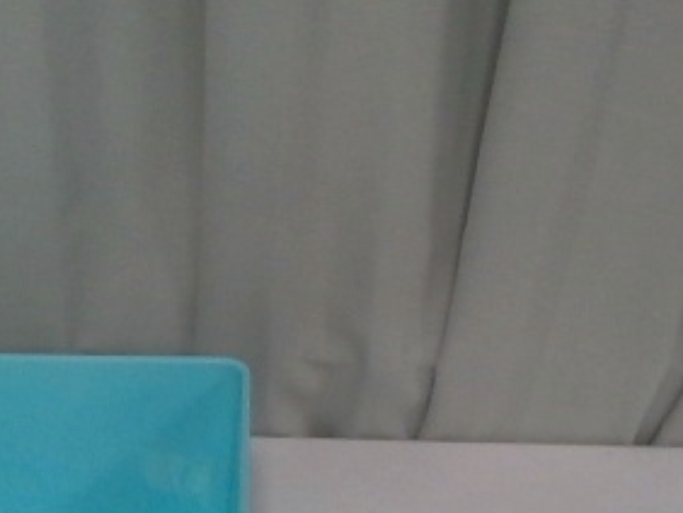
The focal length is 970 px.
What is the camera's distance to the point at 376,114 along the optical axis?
1.576 feet

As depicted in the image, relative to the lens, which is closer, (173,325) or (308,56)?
(308,56)

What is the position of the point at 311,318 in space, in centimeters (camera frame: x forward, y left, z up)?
(53.7, 1.7, -3.5)

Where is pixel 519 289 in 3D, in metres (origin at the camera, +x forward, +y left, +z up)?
(0.530, -0.093, -0.019)

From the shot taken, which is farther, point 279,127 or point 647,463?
point 647,463

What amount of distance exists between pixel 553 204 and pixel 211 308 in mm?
185

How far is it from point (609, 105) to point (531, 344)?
142 mm

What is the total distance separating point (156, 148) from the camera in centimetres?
49.1

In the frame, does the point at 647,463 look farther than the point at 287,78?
Yes

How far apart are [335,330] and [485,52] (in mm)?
165

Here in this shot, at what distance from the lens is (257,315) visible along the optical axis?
0.53 meters

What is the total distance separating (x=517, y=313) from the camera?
0.54m

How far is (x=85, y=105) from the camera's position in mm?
475

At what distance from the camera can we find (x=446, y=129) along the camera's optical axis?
19.38 inches

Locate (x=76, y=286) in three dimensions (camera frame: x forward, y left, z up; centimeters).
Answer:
(52.2, 14.6, -1.6)

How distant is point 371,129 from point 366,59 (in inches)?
1.34

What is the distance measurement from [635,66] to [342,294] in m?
0.18

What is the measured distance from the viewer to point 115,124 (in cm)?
48.3

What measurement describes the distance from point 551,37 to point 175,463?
0.868 ft

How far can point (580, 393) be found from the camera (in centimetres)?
57.6

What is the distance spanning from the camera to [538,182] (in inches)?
19.45
